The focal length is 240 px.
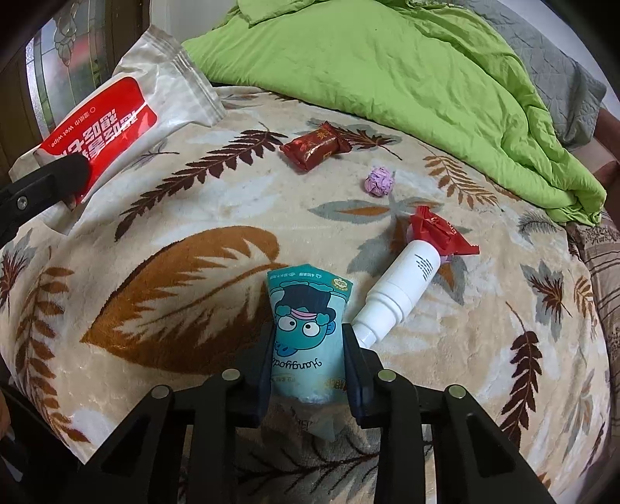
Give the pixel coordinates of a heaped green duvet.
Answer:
(388, 65)

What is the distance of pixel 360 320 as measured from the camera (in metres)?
0.13

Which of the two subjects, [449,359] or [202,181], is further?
[202,181]

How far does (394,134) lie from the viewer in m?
0.33

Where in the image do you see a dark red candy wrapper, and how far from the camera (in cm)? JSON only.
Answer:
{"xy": [314, 144], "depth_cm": 21.9}

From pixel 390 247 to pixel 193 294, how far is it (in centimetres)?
15.1

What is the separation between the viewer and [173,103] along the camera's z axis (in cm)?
7.6

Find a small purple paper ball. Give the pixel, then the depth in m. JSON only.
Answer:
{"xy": [379, 180], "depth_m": 0.208}

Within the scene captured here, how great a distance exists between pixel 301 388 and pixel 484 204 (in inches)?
11.97

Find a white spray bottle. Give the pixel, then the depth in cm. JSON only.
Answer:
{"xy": [398, 289], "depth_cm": 13.0}

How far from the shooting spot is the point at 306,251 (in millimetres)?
171

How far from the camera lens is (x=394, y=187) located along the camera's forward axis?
232mm

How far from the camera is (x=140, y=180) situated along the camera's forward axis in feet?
0.63

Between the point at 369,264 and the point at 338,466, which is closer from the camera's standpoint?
the point at 338,466

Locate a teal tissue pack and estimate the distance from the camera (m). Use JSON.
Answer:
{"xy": [307, 322], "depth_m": 0.102}

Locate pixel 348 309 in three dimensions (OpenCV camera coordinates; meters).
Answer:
(0.027, 0.026, 0.148)

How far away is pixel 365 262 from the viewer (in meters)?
0.17

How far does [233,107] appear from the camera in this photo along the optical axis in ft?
1.00

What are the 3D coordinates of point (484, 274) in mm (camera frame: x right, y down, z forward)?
(168, 6, 177)

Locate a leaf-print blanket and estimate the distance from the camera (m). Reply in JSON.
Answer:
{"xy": [193, 217], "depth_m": 0.174}

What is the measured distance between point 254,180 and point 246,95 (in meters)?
0.28

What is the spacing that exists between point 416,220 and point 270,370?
0.14 meters

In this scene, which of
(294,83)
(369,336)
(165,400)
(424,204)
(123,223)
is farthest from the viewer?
(294,83)
